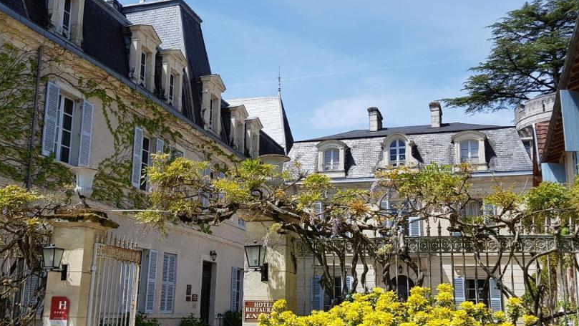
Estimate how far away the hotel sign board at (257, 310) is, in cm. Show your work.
Edge pixels: (243, 308), (271, 308)
Actual span ≈ 36.9 cm
Span in the image = 271 − 243 = 28 px
Focal length ≈ 650 px
Distance from the camera = focal length × actual span ÷ span in the image = 650 × 36.9 ÷ 28 = 856.6 cm
